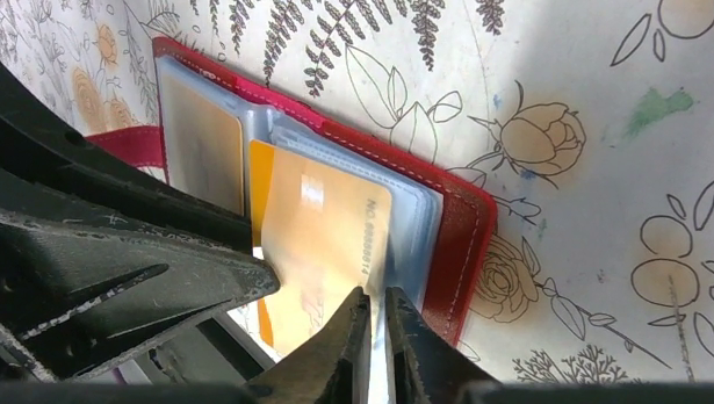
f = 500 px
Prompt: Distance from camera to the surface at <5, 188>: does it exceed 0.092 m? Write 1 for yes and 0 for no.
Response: 1

